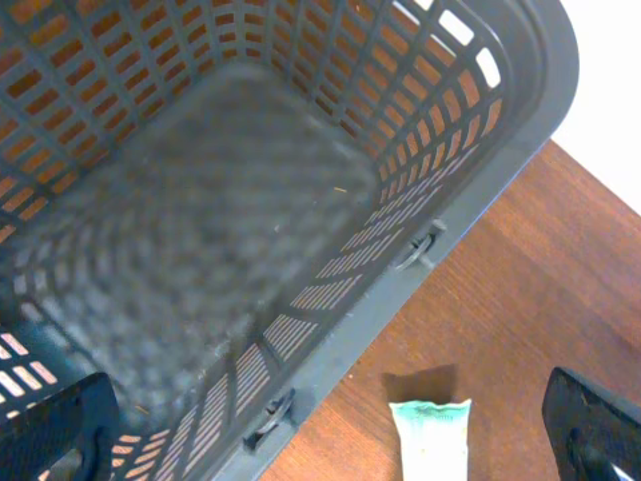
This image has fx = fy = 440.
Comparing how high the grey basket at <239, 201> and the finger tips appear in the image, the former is higher.
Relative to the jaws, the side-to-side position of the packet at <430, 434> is 0.101 metres to the right.
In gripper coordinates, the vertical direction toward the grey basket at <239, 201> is down.
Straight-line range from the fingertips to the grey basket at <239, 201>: 0.381 metres.
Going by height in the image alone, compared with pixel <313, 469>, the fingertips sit higher.
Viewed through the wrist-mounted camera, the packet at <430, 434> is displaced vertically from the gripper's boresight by 0.312 metres down.
